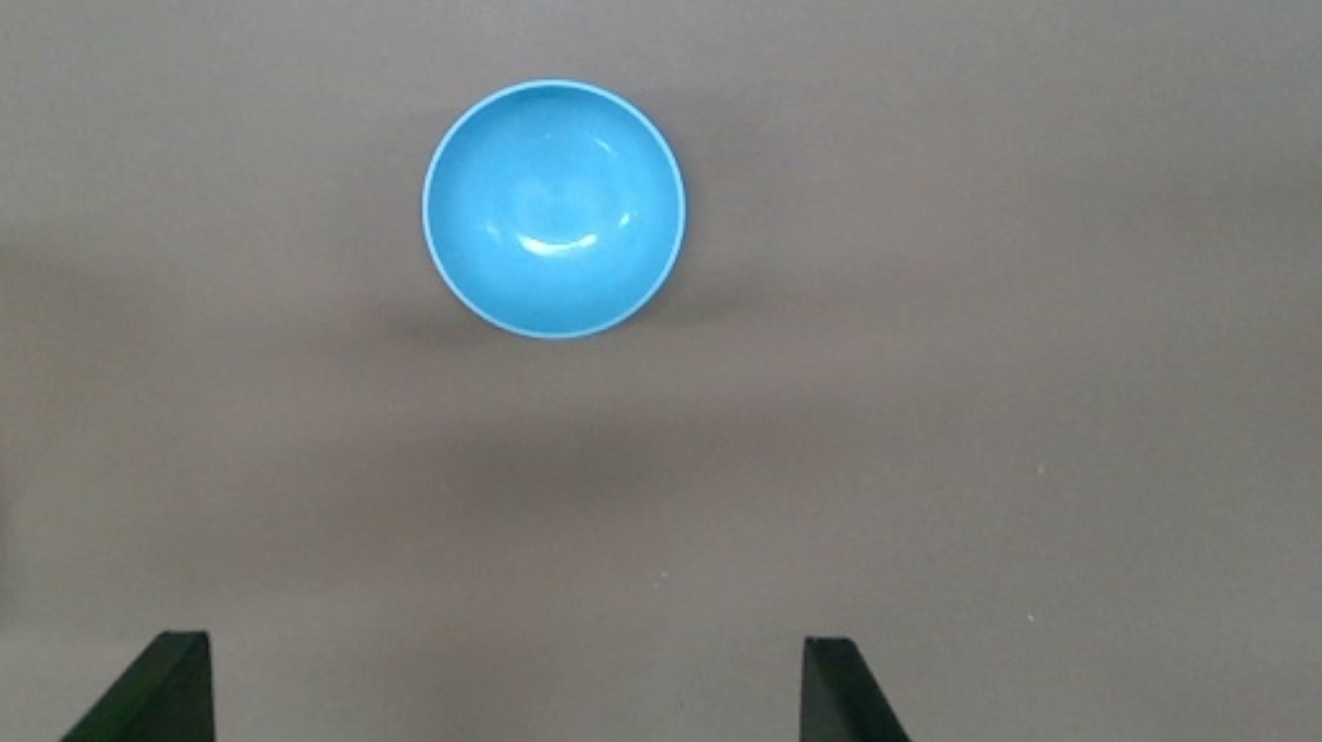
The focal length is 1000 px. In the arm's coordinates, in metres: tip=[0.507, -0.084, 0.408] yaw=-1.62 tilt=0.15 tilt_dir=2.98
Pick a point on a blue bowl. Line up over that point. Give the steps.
Blue bowl: pixel (552, 186)
Spot straight below the gripper: (567, 225)
Error right in the picture: about -0.007 m
Error up in the picture: about 0.022 m
Picture right, in the arm's axes = (cos(yaw), sin(yaw)) = (cos(-1.62), sin(-1.62)) = (-0.049, -0.999)
Picture up, in the arm's axes = (-sin(yaw), cos(yaw)) = (0.999, -0.049)
Move = error right * picture right + error up * picture up = -0.007 * (-0.049, -0.999) + 0.022 * (0.999, -0.049) = (0.022, 0.006) m
Goal = tip + move = (0.507, -0.084) + (0.022, 0.006) = (0.529, -0.078) m
Length of the move = sqrt(0.022^2 + 0.006^2) = 0.023 m
Lined up to begin with (within 0.02 m)? 0.023 >= 0.02, so no
